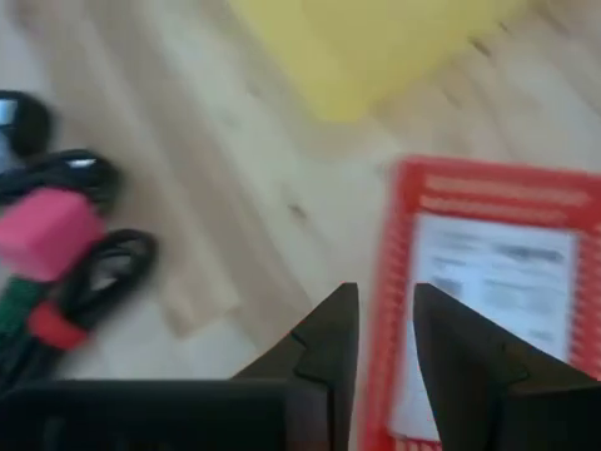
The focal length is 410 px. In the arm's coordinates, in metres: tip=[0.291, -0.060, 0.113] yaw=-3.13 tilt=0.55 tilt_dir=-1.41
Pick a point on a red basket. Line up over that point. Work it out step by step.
Red basket: pixel (590, 204)
Going straight down, the gripper lands at: (386, 300)
Error right in the picture ≈ 0.099 m
Error up in the picture ≈ 0.046 m
Picture right, in the arm's axes = (cos(yaw), sin(yaw)) = (cos(-3.13), sin(-3.13)) = (-1.000, -0.012)
Picture up, in the arm's axes = (-sin(yaw), cos(yaw)) = (0.012, -1.000)
Move = error right · picture right + error up · picture up = 0.099 · (-1.000, -0.012) + 0.046 · (0.012, -1.000) = (-0.098, -0.047) m
Target = tip + move = (0.291, -0.060) + (-0.098, -0.047) = (0.193, -0.107) m
Length of the move = √((-0.098)² + (-0.047)²) = 0.109 m
Lined up before the move (within 0.02 m)? 0.109 ≥ 0.02, so no
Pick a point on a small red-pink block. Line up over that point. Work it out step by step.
Small red-pink block: pixel (48, 229)
Going straight down, the gripper lands at: (386, 300)
Error right in the picture ≈ -0.173 m
Error up in the picture ≈ 0.034 m
Picture right, in the arm's axes = (cos(yaw), sin(yaw)) = (cos(-3.13), sin(-3.13)) = (-1.000, -0.012)
Picture up, in the arm's axes = (-sin(yaw), cos(yaw)) = (0.012, -1.000)
Move = error right · picture right + error up · picture up = -0.173 · (-1.000, -0.012) + 0.034 · (0.012, -1.000) = (0.173, -0.032) m
Target = tip + move = (0.291, -0.060) + (0.173, -0.032) = (0.464, -0.092) m
Length of the move = √(0.173² + (-0.032)²) = 0.176 m
Lined up before the move (within 0.02 m)? 0.176 ≥ 0.02, so no
